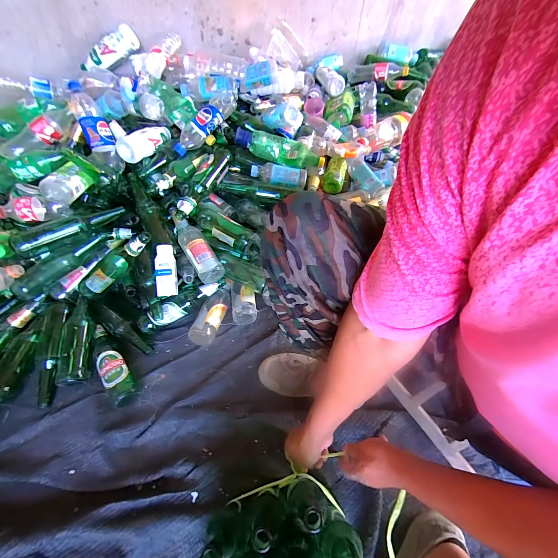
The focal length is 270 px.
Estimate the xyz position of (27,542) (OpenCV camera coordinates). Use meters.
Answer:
(-0.456, 0.478, 0.483)

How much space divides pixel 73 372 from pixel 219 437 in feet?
1.264

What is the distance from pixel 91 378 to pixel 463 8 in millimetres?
2038

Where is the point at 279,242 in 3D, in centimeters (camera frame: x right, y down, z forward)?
(0.1, -4.9, 35.4)

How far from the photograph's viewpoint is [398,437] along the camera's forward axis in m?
0.626

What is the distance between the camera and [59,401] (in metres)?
0.650

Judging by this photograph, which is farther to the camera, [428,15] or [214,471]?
[428,15]

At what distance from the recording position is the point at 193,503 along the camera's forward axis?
563 mm

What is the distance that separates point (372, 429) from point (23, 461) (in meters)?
0.782

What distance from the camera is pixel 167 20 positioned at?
0.855 m

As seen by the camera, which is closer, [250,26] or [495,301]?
[495,301]

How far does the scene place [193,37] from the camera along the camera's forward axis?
911mm

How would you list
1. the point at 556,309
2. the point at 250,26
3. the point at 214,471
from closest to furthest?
the point at 556,309 → the point at 214,471 → the point at 250,26

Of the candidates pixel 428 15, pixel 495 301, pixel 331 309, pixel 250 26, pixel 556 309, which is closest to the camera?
pixel 556 309

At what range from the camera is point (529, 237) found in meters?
0.154

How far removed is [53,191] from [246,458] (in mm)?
783

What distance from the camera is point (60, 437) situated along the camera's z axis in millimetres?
610

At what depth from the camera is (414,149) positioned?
0.652ft

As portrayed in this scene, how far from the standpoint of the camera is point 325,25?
1013mm

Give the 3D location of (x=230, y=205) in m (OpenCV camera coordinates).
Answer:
(-0.155, -0.234, 0.847)

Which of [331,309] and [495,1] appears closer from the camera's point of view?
[495,1]

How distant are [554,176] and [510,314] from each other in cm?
9.9

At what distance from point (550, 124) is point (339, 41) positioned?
4.270ft
